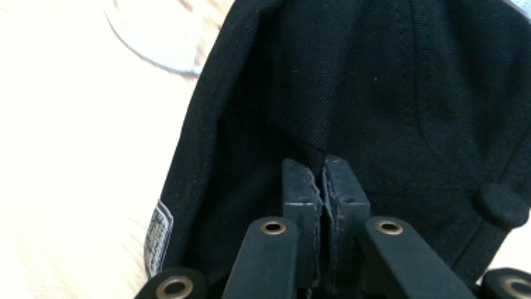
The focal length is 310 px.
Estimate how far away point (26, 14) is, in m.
0.202
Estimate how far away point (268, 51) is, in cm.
10.7
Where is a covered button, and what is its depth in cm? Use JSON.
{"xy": [503, 205], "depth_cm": 14.6}
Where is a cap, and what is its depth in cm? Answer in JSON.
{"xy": [382, 82], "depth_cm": 12.8}
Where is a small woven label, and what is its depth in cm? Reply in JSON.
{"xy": [157, 237], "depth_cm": 12.1}
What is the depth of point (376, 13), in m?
0.115
